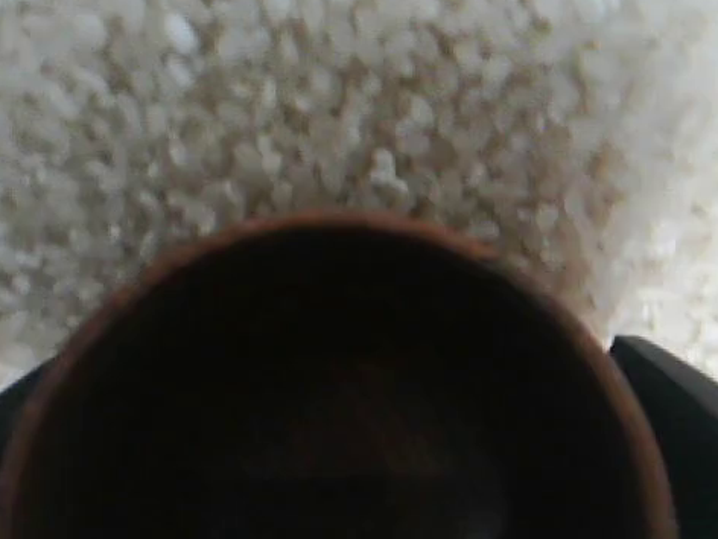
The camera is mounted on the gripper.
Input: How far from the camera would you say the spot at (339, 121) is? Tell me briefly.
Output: Around 9.9 cm.
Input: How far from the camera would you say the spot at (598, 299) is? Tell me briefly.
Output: Around 11.6 cm.
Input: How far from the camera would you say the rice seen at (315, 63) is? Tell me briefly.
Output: Around 9.4 cm.
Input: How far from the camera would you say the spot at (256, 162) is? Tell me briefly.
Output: Around 10.2 cm.
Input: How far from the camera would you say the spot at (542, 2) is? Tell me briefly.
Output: Around 9.1 cm.
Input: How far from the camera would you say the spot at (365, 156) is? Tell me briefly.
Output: Around 10.2 cm.
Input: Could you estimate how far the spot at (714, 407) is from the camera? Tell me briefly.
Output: Around 8.7 cm.
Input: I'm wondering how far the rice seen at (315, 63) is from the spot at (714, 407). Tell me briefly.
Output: About 6.2 cm apart.
